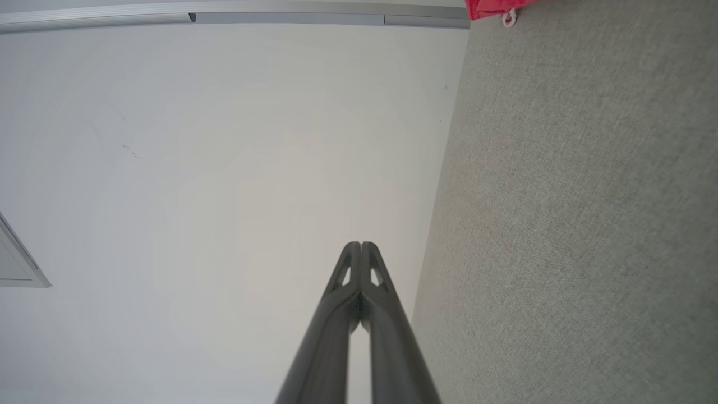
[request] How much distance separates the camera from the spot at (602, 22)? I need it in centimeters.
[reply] Close to 13.8 cm.
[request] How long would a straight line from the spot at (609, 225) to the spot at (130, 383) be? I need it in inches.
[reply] Around 49.3 in.
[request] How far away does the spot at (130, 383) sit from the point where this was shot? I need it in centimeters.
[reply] 85.4 cm, roughly.
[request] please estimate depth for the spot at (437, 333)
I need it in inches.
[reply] I'd estimate 15.1 in.
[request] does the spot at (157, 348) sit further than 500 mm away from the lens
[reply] Yes.
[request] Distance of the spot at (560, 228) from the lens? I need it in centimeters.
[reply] 16.4 cm, roughly.
